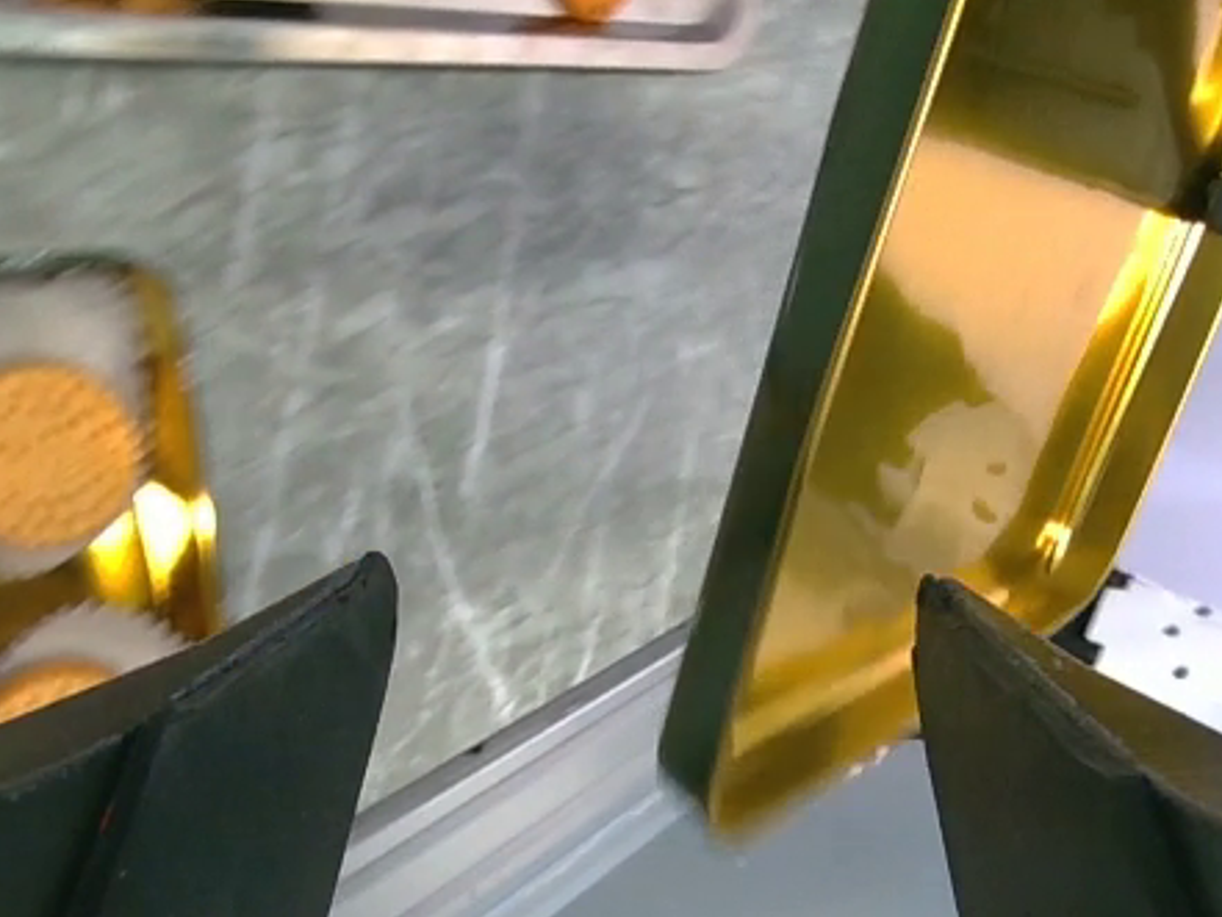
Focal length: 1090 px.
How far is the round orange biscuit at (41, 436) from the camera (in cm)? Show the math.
Physical span ≈ 4.8 cm
Edges: (41, 364), (41, 547)
Span in pixels = 547 - 364 = 183 px
Distance = focal length × physical span / span in pixels = 1090 × 4.8 / 183 = 28.6 cm
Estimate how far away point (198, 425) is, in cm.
33.2
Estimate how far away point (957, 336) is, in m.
0.213
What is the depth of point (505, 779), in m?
0.454
